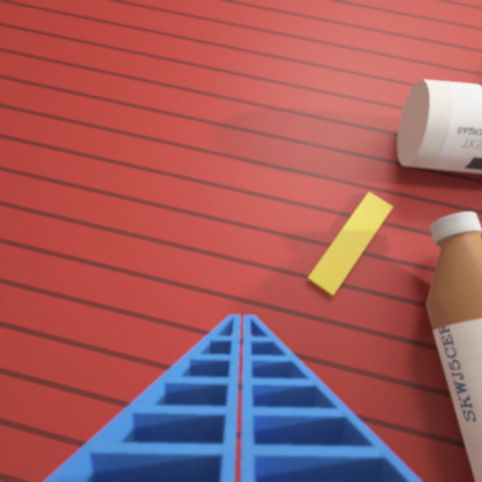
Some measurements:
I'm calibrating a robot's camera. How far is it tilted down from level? ~69°
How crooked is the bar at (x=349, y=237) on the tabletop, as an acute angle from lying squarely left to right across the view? ~53°
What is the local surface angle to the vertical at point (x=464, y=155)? ~17°
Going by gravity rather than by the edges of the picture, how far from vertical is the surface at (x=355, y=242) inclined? ~90°
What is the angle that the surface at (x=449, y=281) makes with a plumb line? ~27°
